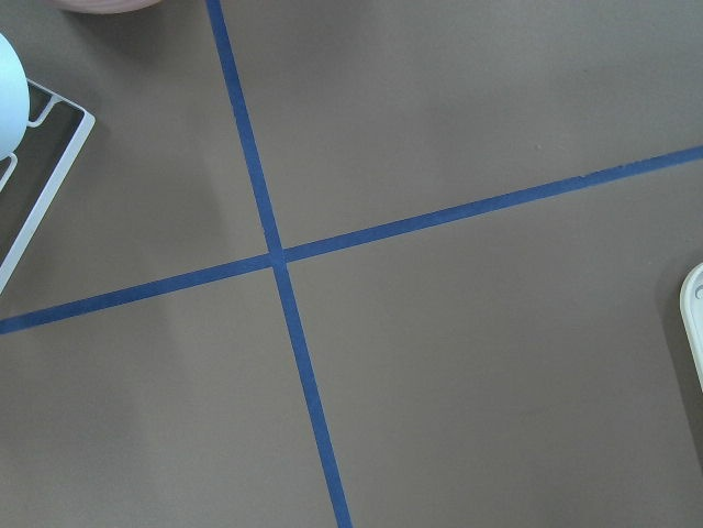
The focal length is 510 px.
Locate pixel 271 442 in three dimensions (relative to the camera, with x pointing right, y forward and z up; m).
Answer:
(-0.056, 0.357, -0.123)

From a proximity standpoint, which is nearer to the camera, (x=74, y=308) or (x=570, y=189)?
(x=74, y=308)

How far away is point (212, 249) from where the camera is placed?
36.1 cm

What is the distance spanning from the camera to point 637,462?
0.376m

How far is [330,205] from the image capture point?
36.8 cm

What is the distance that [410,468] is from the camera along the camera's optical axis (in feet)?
1.192

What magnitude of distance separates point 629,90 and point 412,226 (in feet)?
0.653

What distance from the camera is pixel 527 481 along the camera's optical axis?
36.9 cm

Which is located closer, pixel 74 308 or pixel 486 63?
pixel 74 308

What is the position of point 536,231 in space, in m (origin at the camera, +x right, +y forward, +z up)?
(0.137, 0.379, 0.026)

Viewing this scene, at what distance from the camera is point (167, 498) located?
13.78 inches

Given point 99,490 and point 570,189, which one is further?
point 570,189

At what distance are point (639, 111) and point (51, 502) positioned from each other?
50.9 centimetres

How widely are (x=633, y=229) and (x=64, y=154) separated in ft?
1.361

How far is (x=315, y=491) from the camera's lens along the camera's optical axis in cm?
35.8

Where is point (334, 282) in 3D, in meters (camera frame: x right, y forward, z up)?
(-0.013, 0.366, -0.011)

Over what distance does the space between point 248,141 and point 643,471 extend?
0.376 meters

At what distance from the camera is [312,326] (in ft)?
1.192

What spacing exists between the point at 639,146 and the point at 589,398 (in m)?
0.194

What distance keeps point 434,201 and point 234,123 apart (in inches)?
6.09

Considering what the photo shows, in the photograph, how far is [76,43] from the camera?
360mm
